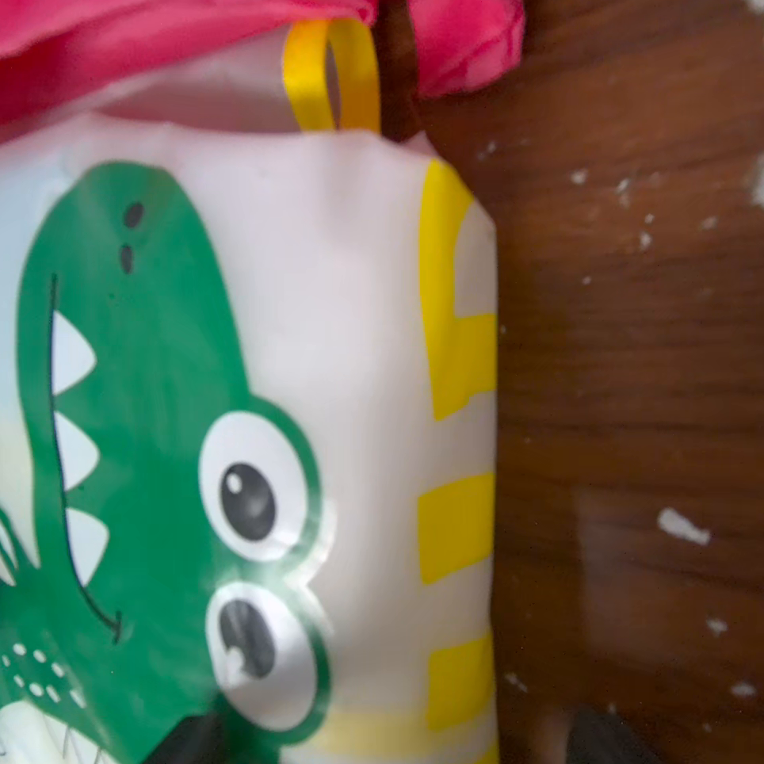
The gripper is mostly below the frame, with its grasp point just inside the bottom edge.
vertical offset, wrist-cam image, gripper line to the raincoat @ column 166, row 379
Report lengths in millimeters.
up 57mm
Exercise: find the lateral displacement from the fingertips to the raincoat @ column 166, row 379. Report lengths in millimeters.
left 37mm
